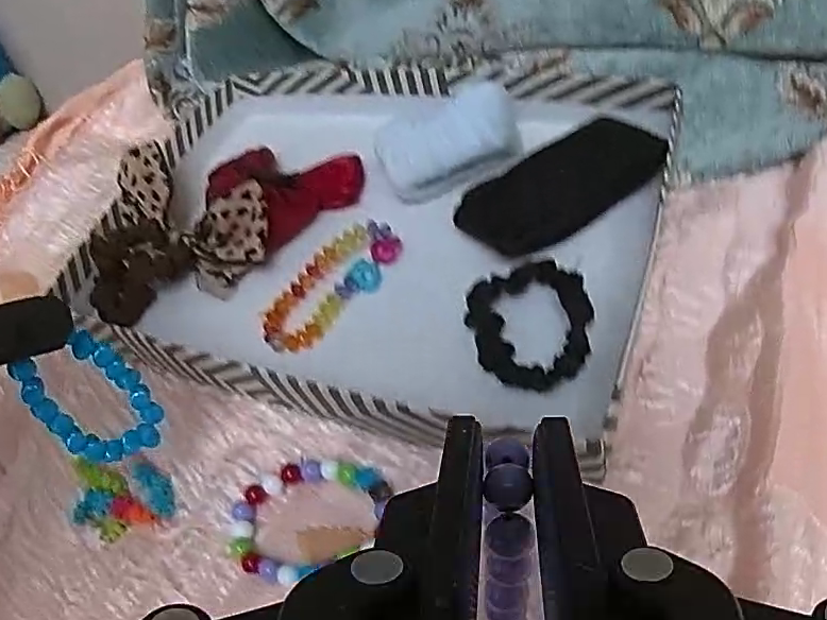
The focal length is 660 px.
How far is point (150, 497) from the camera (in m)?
0.260
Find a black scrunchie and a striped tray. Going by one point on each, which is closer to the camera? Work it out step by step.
Black scrunchie: at (484, 322), depth: about 29.5 cm
Striped tray: at (648, 101), depth: about 36.4 cm
Depths: 29.5 < 36.4
Answer: black scrunchie
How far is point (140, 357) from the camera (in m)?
0.314
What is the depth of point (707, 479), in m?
0.227
